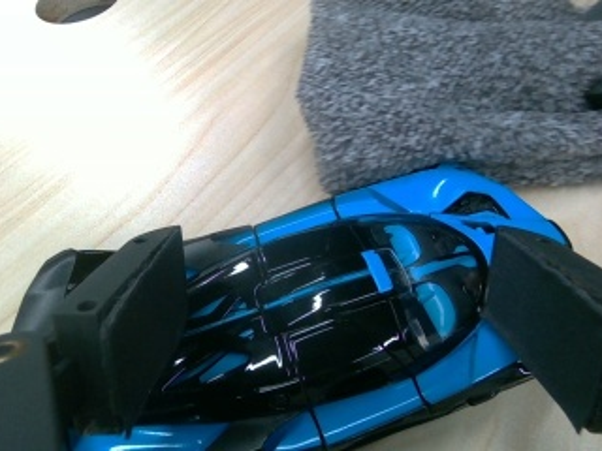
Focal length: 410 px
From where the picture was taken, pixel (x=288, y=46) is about 0.20 metres away.
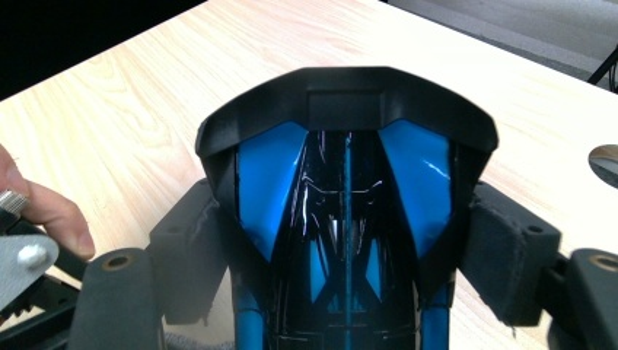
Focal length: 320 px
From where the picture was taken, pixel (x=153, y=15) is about 0.62 metres away.
